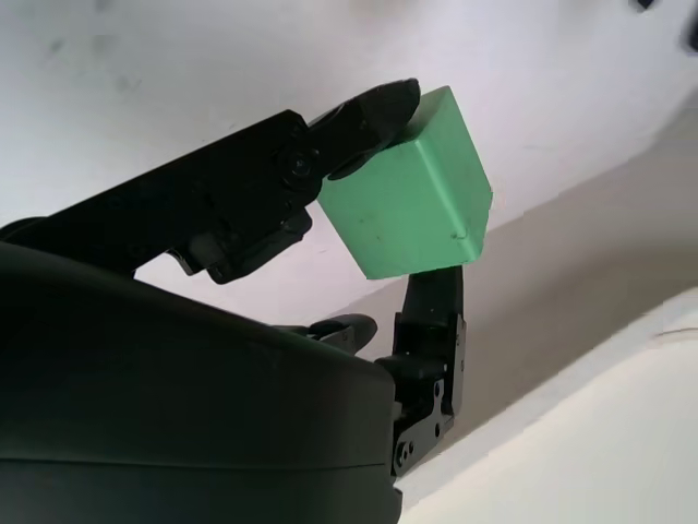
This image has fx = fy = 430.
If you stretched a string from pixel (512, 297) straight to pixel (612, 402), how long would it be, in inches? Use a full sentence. The actual distance between pixel (512, 297) and pixel (612, 402) is close to 10.5 in.
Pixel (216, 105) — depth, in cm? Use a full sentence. In camera coordinates, pixel (216, 105) has a depth of 27.7 cm.
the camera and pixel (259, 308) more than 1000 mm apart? no
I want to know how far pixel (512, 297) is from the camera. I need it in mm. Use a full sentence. Pixel (512, 297) appears at a camera distance of 863 mm.
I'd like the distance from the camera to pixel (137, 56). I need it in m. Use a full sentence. From where the picture was taken, pixel (137, 56) is about 0.227 m away.
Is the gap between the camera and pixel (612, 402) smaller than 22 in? no
